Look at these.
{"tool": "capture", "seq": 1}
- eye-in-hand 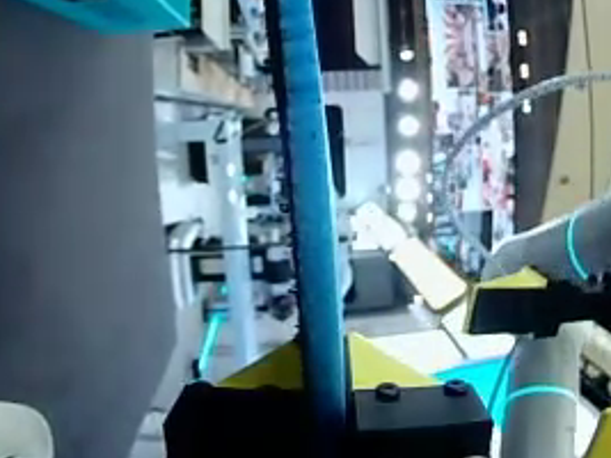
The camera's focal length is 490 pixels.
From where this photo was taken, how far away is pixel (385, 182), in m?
6.77
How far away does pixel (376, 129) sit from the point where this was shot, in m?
6.62
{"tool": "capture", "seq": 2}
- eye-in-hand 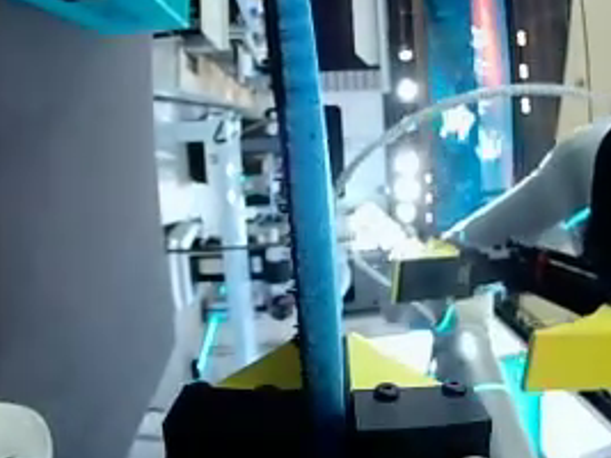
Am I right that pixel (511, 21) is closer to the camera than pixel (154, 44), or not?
no
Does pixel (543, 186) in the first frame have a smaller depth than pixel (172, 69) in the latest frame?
no
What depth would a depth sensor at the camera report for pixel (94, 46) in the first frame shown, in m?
0.63
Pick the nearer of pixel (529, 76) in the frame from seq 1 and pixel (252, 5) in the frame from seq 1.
pixel (252, 5) in the frame from seq 1
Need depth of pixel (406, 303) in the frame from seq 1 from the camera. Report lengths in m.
6.18
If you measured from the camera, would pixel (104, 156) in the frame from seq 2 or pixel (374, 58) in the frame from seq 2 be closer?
pixel (104, 156) in the frame from seq 2
